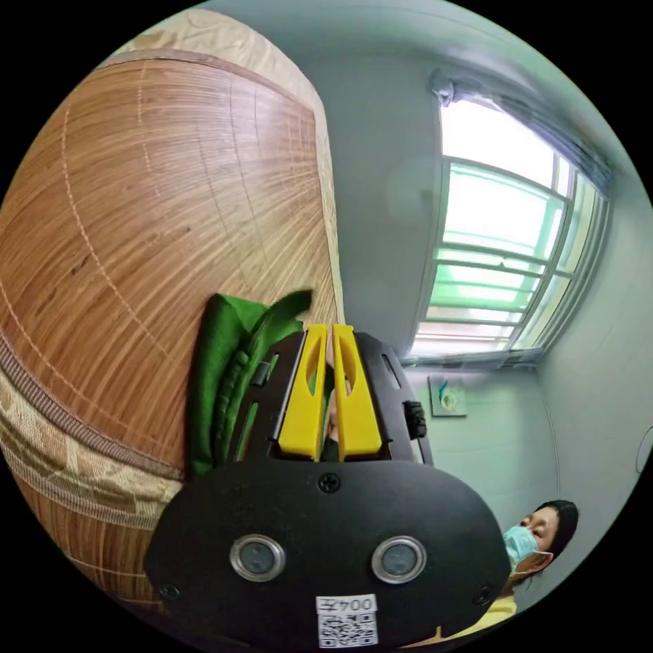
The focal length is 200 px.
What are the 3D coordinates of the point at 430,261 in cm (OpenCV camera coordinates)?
(86.9, -54.8, 145.7)

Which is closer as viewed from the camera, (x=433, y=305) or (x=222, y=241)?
(x=222, y=241)

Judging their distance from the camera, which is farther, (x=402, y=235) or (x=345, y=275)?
(x=345, y=275)

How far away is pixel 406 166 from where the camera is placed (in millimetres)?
977

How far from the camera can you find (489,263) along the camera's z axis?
1.374 meters

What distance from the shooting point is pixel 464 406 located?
1.853m

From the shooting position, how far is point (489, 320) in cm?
176.9

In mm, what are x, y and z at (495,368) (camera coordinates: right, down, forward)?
(2193, 541, 1947)

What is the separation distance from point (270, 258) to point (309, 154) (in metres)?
0.376

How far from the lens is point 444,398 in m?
2.008

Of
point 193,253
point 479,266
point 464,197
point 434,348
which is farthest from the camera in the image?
point 434,348

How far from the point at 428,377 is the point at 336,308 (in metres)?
1.972

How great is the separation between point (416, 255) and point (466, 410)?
1.826 metres

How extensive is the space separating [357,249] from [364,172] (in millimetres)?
612

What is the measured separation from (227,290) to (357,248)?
1468 mm

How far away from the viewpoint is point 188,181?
14.2 cm

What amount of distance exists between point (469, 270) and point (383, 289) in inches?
34.40

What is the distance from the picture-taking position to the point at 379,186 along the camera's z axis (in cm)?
113.1

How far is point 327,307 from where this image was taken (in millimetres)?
743

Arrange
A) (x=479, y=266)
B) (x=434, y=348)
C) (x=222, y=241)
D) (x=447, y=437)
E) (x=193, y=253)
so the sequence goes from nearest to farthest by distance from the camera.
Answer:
(x=193, y=253), (x=222, y=241), (x=479, y=266), (x=447, y=437), (x=434, y=348)

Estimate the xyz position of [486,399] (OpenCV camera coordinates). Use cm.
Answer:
(193.1, 87.3, 179.8)

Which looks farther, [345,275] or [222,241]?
[345,275]

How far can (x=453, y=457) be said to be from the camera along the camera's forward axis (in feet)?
4.984
